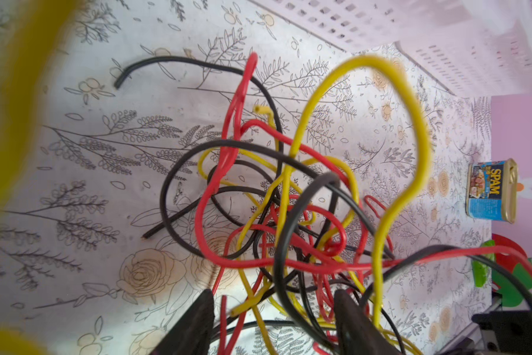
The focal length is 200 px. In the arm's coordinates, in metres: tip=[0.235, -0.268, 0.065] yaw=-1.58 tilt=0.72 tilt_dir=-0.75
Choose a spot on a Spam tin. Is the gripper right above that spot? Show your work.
Spam tin: at (491, 190)
Going straight down, the gripper lands at: (273, 301)
Error right in the picture: about 0.440 m
Error up in the picture: about 0.055 m
Picture right, in the arm's axes = (cos(yaw), sin(yaw)) = (cos(-1.58), sin(-1.58)) = (-0.009, -1.000)
Picture up, in the arm's axes = (-sin(yaw), cos(yaw)) = (1.000, -0.009)
Move = error right * picture right + error up * picture up = 0.440 * (-0.009, -1.000) + 0.055 * (1.000, -0.009) = (0.051, -0.440) m
Target = tip + move = (0.235, -0.268) + (0.051, -0.440) = (0.286, -0.708) m
Distance to move = sqrt(0.051^2 + (-0.440)^2) = 0.443 m
Lined up (within 0.02 m)? 0.443 >= 0.02, so no
